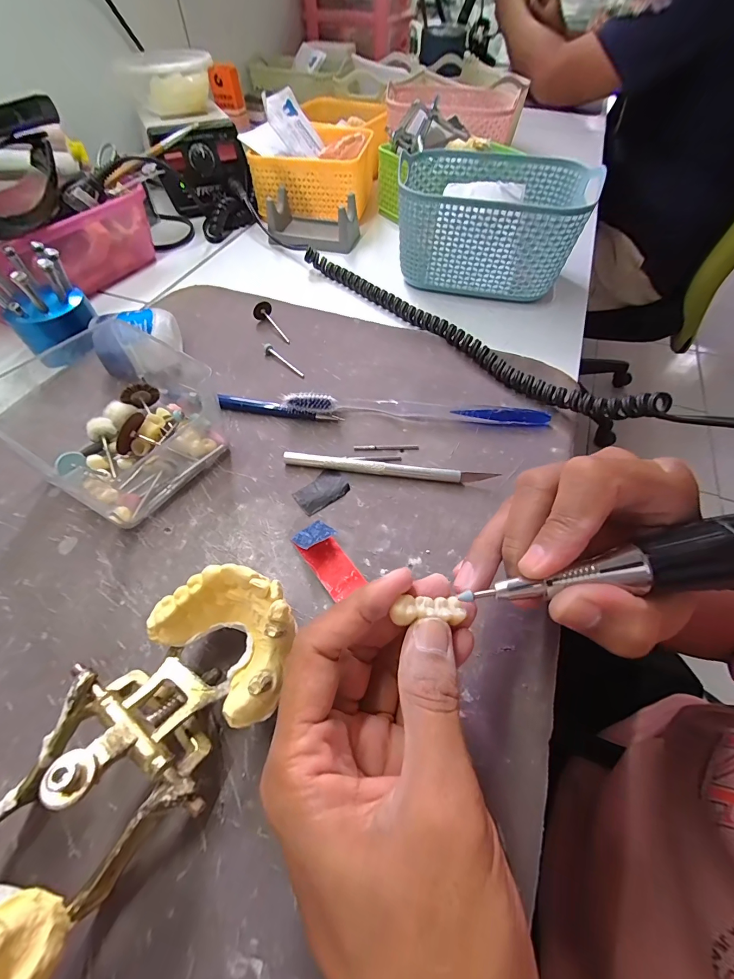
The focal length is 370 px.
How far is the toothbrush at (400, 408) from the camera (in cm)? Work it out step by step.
Edges: (284, 401), (550, 419)
True size parallel to the image plane: about 19.2 cm
Size in the image = sqrt((550 - 284)^2 + (419 - 401)^2) = 267 px
Depth = focal length * true size / size in the image = 370 * 19.2 / 267 = 26.6 cm
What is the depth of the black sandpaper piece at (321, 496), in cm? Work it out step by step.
Edges: (301, 509), (345, 475)
True size parallel to the image plane: about 3.5 cm
Size in the image = sqrt((345 - 301)^2 + (509 - 475)^2) = 56 px
Depth = focal length * true size / size in the image = 370 * 3.5 / 56 = 23.1 cm
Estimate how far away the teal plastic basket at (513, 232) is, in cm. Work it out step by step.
Edges: (398, 199), (599, 199)
True size parallel to the image plane: about 19.5 cm
Size in the image = 599 - 398 = 201 px
Depth = focal length * true size / size in the image = 370 * 19.5 / 201 = 35.9 cm
